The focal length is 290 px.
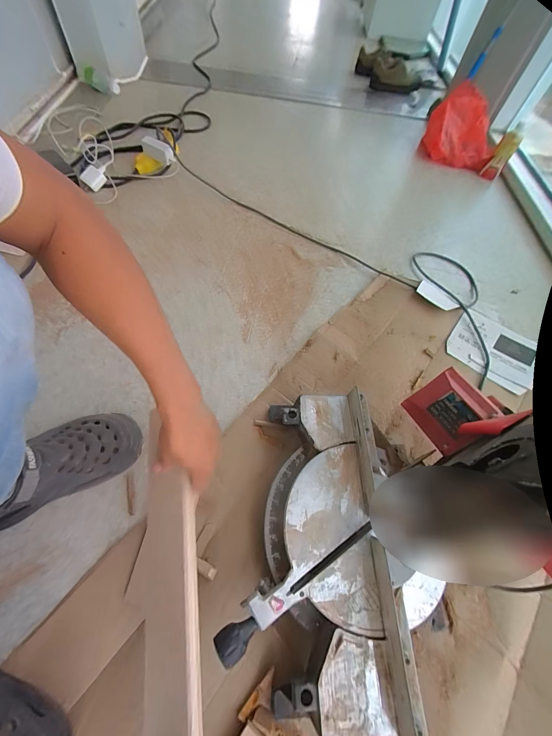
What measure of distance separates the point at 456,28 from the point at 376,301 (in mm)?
1706

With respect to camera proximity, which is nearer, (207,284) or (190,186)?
(207,284)

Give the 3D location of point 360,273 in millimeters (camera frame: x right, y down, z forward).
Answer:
(239, -266, 828)

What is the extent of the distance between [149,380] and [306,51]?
2084 mm

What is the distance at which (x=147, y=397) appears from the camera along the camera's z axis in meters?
0.609

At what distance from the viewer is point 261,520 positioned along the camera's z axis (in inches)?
20.29

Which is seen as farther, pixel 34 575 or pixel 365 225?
pixel 365 225

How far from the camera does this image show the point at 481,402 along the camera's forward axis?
1.464 feet

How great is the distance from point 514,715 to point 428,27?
8.882ft

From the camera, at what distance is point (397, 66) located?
1253mm

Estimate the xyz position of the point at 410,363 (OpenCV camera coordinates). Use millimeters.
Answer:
(319, -11, 695)

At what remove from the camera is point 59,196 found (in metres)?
0.254

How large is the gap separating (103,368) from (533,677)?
906 mm

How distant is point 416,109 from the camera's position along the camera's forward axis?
1313 millimetres

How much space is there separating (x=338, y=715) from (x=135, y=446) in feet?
1.522

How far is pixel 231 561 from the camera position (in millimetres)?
485

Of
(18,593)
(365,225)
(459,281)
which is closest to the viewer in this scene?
(18,593)

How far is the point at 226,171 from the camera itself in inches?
44.55

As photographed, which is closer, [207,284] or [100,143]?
[207,284]

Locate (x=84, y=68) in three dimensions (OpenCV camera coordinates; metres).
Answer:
(-0.744, -1.161, 1.140)

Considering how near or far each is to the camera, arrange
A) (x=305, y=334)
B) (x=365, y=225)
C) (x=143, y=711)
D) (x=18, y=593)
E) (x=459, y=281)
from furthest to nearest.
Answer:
(x=365, y=225) > (x=459, y=281) > (x=305, y=334) > (x=18, y=593) > (x=143, y=711)

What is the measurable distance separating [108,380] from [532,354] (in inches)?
38.13

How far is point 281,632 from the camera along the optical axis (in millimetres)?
452
